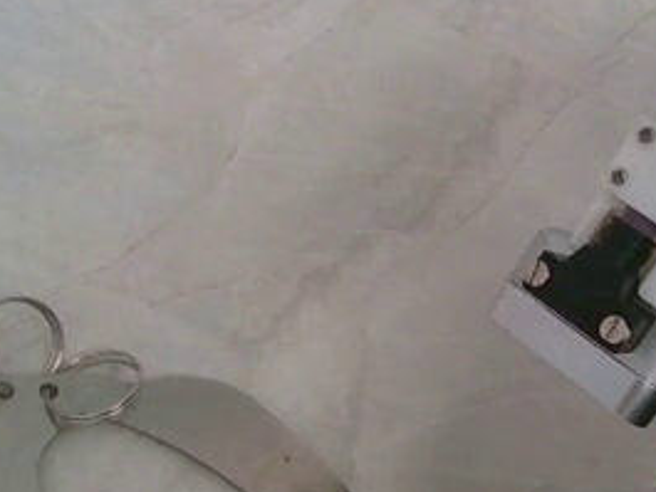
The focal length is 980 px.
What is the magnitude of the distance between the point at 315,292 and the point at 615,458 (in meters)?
0.097

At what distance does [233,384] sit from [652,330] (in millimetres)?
114

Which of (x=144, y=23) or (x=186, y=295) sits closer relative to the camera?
(x=186, y=295)

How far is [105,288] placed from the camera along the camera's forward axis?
0.835 feet

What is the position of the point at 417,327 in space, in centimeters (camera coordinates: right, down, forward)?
(2.5, 2.3, 27.3)

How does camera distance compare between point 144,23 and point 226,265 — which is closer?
point 226,265

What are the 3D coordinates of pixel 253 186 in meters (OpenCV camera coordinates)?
(-0.021, -0.017, 0.284)

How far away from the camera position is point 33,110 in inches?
10.90

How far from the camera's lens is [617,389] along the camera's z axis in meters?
0.179

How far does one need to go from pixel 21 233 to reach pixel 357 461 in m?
0.104

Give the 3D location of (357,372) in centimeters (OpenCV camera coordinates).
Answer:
(0.8, 3.4, 26.1)

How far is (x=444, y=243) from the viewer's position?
0.291 meters

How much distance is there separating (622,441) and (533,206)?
0.081 metres

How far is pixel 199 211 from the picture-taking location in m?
0.274

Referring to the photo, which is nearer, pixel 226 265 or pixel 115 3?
pixel 226 265

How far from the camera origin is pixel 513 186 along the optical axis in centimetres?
31.1

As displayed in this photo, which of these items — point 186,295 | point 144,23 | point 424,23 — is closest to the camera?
point 186,295

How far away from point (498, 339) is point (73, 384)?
4.63 inches

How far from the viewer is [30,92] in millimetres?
280

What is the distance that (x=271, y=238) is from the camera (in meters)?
0.276

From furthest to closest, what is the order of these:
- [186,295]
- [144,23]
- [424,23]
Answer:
[424,23], [144,23], [186,295]

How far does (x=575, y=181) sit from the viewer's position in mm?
319

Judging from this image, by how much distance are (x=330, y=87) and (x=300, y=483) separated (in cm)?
13.0
